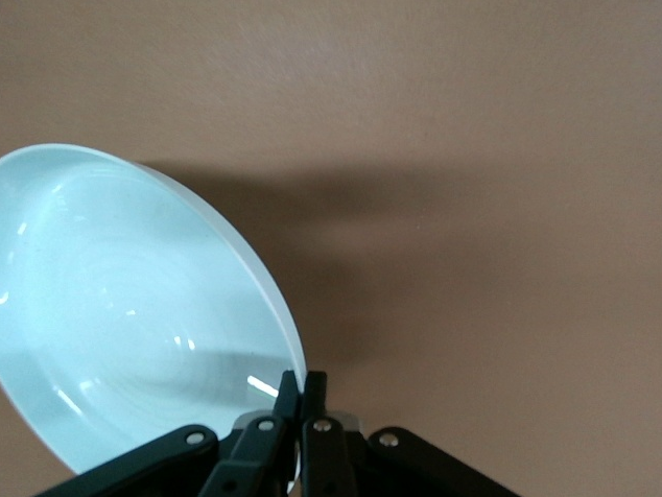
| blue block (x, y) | Not visible |
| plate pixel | 133,312 |
